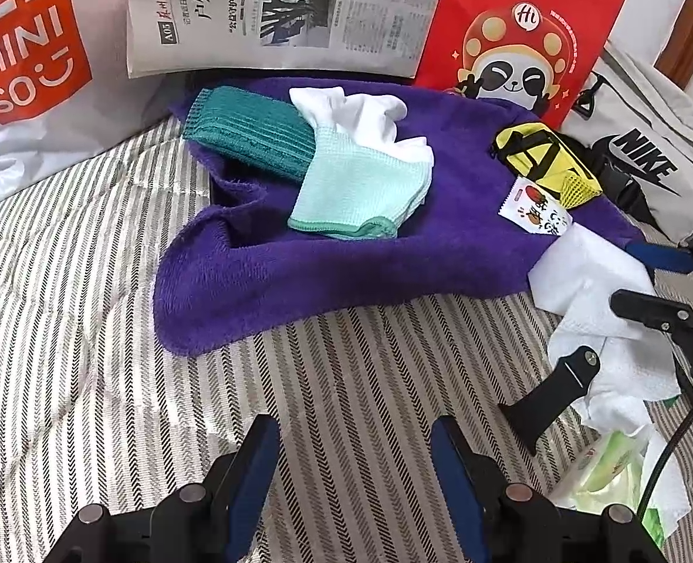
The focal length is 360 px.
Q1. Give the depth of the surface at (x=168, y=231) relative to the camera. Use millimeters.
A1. About 194 millimeters.

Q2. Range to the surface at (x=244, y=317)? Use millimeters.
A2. About 154 millimeters.

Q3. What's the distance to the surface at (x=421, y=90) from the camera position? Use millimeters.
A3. About 312 millimeters.

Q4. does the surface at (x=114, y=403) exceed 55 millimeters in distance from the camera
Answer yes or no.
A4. Yes.

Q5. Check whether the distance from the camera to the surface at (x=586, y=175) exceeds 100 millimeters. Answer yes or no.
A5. Yes.

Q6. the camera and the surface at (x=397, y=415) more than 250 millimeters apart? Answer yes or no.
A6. No.

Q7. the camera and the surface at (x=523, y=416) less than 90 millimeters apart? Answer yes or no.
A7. No.

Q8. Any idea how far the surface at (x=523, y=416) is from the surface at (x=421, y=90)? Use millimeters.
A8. About 299 millimeters.

